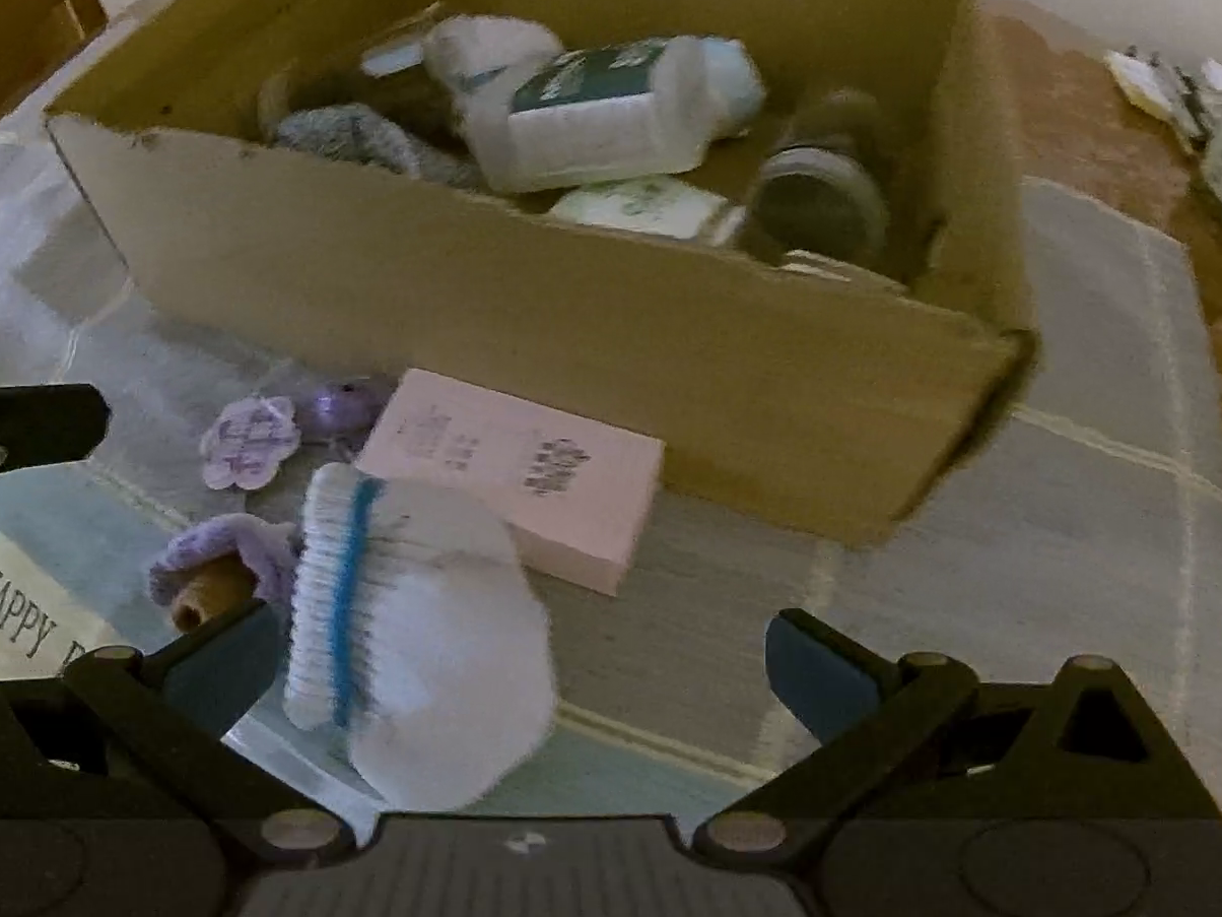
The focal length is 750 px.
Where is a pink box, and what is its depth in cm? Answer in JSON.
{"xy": [522, 481], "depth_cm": 19.9}
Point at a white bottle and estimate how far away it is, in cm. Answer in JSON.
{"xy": [603, 111], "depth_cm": 24.3}
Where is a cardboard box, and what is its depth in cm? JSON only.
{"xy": [552, 309], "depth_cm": 17.1}
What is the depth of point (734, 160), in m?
0.300
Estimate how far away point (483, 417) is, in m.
0.211
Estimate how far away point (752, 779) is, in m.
0.179
